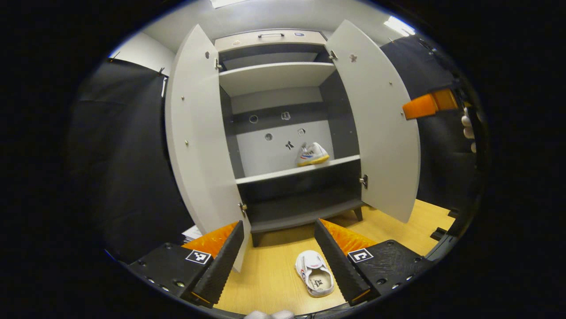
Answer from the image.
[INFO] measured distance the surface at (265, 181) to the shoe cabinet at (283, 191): 10.0 centimeters.
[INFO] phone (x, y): Phone not found.
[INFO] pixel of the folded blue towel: No folded blue towel visible.
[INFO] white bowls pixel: Not in frame.
